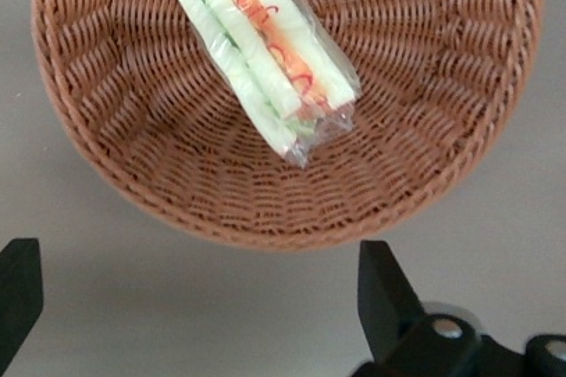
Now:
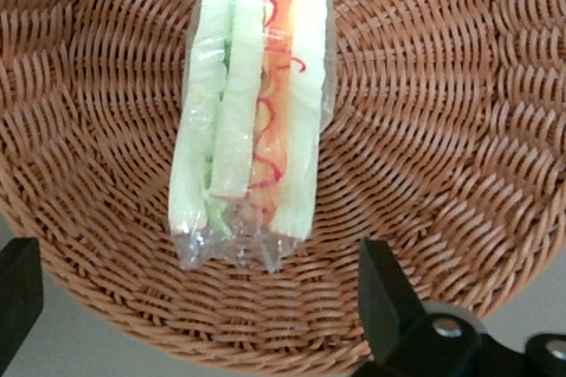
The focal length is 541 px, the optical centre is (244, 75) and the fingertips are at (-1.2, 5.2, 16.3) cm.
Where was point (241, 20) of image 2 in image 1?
[222, 14]
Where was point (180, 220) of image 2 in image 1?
[280, 145]
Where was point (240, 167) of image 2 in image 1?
[288, 93]
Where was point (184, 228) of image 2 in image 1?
[286, 148]
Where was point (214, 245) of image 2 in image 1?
[309, 143]
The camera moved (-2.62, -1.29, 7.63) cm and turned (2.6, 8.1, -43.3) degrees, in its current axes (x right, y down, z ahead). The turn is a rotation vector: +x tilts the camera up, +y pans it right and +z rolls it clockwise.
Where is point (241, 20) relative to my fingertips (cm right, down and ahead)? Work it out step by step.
In image 1: (222, 14)
Lens distortion: small
Corrected for the turn = (222, 14) rotated by (-2.6, -8.1, 43.3) degrees = (191, 10)
Parallax in x = 191 − 241 = -50 px
Pixels from centre = 191 − 244 = -53 px
Depth = (focal length × move right − pixels from centre × move ahead) ÷ parallax = (541 × (-2.62) − (-53) × 7.63) ÷ (-50) = (-1417.42 − (-404.39)) ÷ (-50) = -1013.03 ÷ (-50) = 20.3 cm
Right of the camera = (x − centre x) × depth ÷ focal length = (241 − 244) × 20.3 ÷ 541 = -0.1 cm
Down from the camera = (y − centre y) × depth ÷ focal length = (20 − 75) × 20.3 ÷ 541 = -2.1 cm
Offset = (right, down, depth) − fingertips = (-0.1, -2.1, 20.3) − (-1.2, 5.2, 16.3) = (1.1, -7.3, 4.0) cm
Between the fingers? no
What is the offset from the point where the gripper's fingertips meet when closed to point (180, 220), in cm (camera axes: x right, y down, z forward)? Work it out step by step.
In image 1: (280, 145)
Lens distortion: small
Corrected for the turn = (280, 145) rotated by (-2.6, -8.1, 43.3) degrees = (143, 146)
Parallax in y = 146 − 220 = -74 px
Pixels from centre = 146 − 75 = 71 px
Depth = (focal length × move down − pixels from centre × move ahead) ÷ parallax = (541 × (-1.29) − 71 × 7.63) ÷ (-74) = (-697.89 − 541.73) ÷ (-74) = -1239.62 ÷ (-74) = 16.8 cm
Right of the camera = (x − centre x) × depth ÷ focal length = (180 − 244) × 16.8 ÷ 541 = -2.0 cm
Down from the camera = (y − centre y) × depth ÷ focal length = (220 − 75) × 16.8 ÷ 541 = 4.5 cm
Offset = (right, down, depth) − fingertips = (-2.0, 4.5, 16.8) − (-1.2, 5.2, 16.3) = (-0.8, -0.7, 0.5) cm
Between the fingers? maybe
